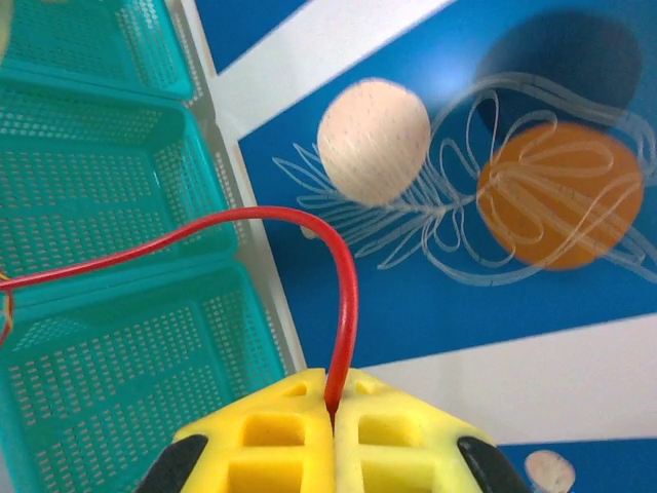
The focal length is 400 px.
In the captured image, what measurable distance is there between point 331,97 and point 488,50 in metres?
0.219

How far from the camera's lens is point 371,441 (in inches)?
2.90

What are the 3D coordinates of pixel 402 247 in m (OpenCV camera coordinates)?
(0.104, 0.001, 0.550)

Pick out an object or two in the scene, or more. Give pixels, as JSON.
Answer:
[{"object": "red cable", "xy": [258, 214]}]

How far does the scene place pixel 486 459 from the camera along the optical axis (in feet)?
0.191

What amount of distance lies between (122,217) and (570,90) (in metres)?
0.614

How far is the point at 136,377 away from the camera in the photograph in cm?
55.2

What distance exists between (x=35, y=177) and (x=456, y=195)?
1.803ft

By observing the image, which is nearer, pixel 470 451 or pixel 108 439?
pixel 470 451

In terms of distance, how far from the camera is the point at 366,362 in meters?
0.595

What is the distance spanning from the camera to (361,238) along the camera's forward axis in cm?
58.3

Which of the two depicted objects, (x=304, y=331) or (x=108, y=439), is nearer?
(x=108, y=439)

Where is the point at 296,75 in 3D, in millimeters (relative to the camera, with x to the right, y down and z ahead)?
(-47, -263, 619)

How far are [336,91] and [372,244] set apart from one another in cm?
22.8

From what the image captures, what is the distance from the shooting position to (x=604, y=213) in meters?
0.427

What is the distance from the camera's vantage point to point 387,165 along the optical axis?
552 millimetres

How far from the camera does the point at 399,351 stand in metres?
0.566
